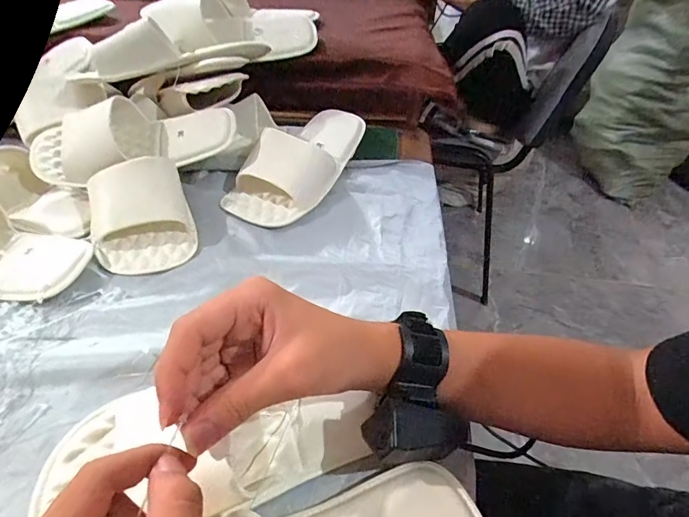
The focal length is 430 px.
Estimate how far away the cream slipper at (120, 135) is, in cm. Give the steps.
Opposite edges: (29, 156), (233, 113)
Physical span parallel to the image plane ≈ 24.0 cm
Span in the image = sqrt((233 - 29)^2 + (156 - 113)^2) = 208 px
Depth = focal length * physical span / span in the image = 430 * 24.0 / 208 = 49.6 cm
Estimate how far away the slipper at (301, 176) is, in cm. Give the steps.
Opposite edges: (329, 109), (258, 226)
Physical span parallel to the image plane ≈ 16.9 cm
Span in the image = sqrt((329 - 258)^2 + (226 - 109)^2) = 137 px
Depth = focal length * physical span / span in the image = 430 * 16.9 / 137 = 53.0 cm
